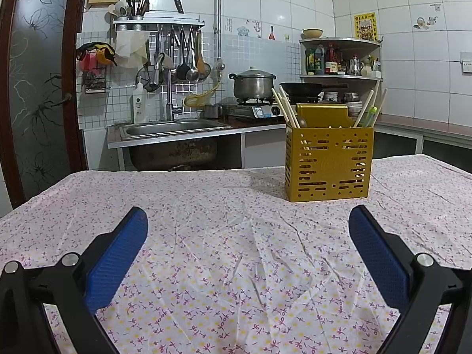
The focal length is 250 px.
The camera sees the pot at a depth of 55 in.
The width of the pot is 9 in.
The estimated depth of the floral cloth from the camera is 11 in.
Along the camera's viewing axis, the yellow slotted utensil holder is 16 in out.
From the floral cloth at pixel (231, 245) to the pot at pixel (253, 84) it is 47 in.
